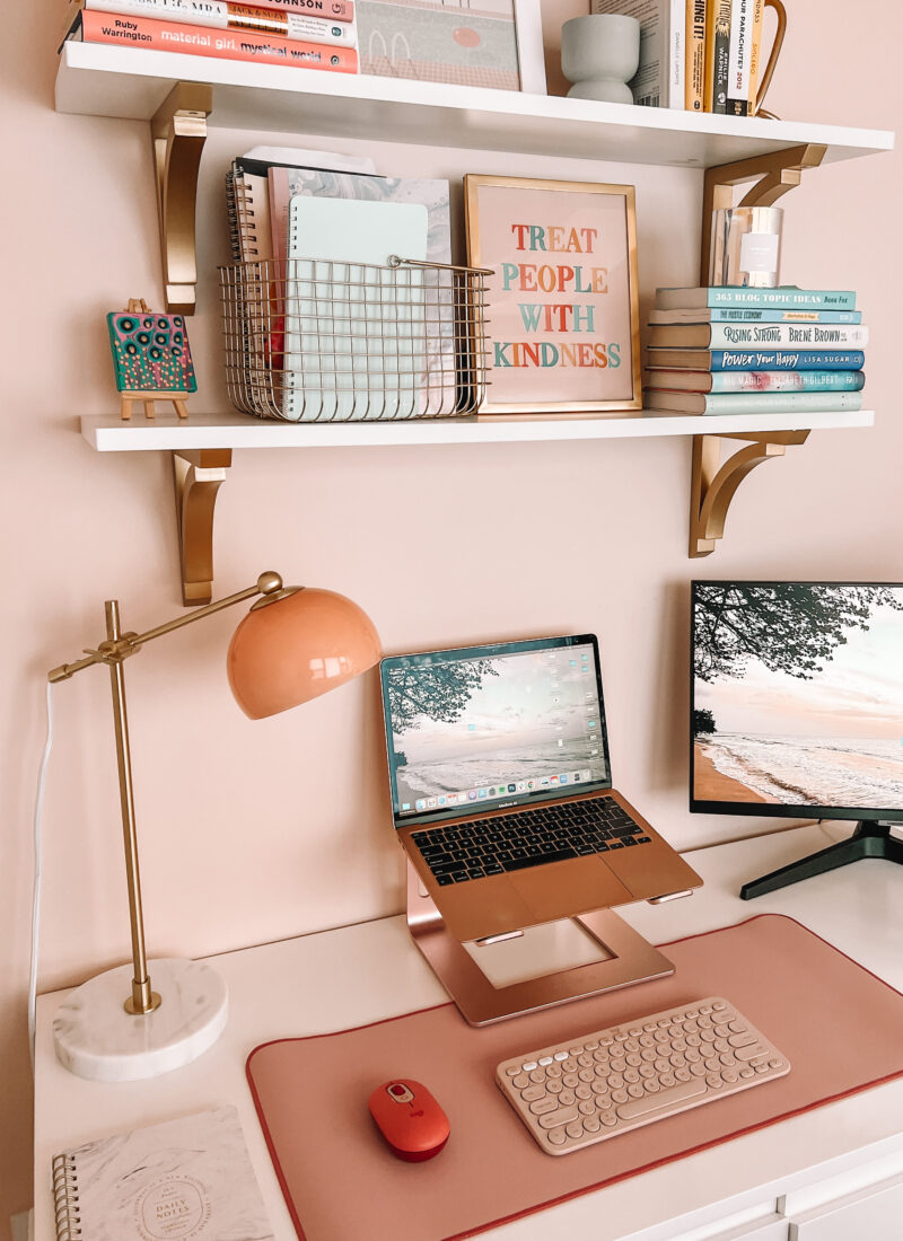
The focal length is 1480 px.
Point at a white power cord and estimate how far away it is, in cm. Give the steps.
Pixel: (36, 882)
Edges: (33, 1072), (47, 681)
Size in pixels = sqrt((47 - 33)^2 + (1072 - 681)^2) = 391 px
Real size: about 39.7 cm
Distance = focal length * real size / size in pixels = 1480 * 39.7 / 391 = 150.3 cm
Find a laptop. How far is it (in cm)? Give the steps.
Pixel: (515, 789)
Edges: (430, 652), (592, 909)
Size in pixels = sqrt((592 - 430)^2 + (909 - 652)^2) = 304 px
Real size: about 33.9 cm
Distance = focal length * real size / size in pixels = 1480 * 33.9 / 304 = 165.0 cm
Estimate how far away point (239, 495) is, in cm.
152.7
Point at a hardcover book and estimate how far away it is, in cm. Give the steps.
Pixel: (213, 41)
Edges: (75, 32), (356, 61)
Size in pixels = sqrt((356 - 75)^2 + (61 - 32)^2) = 282 px
Real size: about 23.7 cm
Distance = focal length * real size / size in pixels = 1480 * 23.7 / 282 = 124.4 cm
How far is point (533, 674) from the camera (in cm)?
169.6
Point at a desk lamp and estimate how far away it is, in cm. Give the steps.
Pixel: (261, 685)
Edges: (104, 1080), (280, 578)
Size in pixels = sqrt((280 - 104)^2 + (1080 - 578)^2) = 532 px
Real size: about 50.4 cm
Distance = focal length * real size / size in pixels = 1480 * 50.4 / 532 = 140.2 cm
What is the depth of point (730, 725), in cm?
175.6
